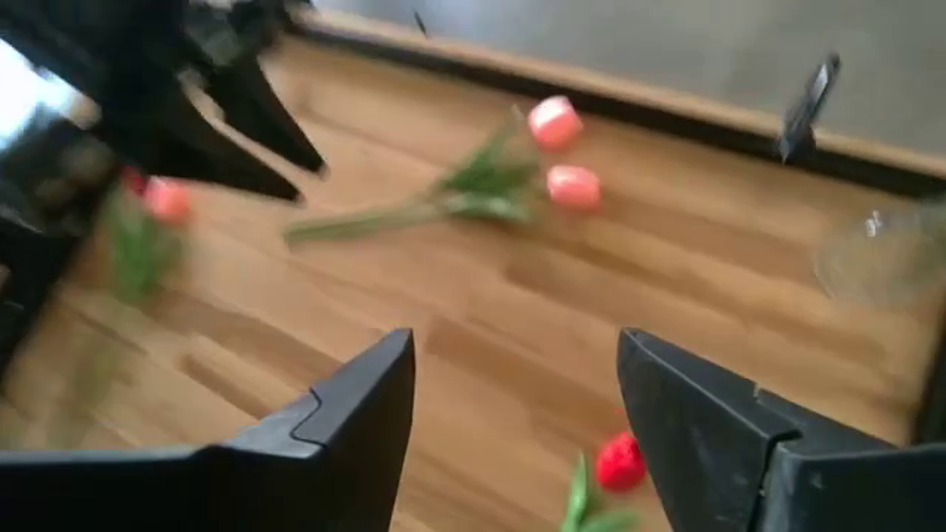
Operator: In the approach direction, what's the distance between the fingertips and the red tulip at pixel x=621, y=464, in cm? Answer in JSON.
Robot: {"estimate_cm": 18.7}
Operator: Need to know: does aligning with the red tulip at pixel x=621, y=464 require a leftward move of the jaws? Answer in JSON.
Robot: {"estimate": false}
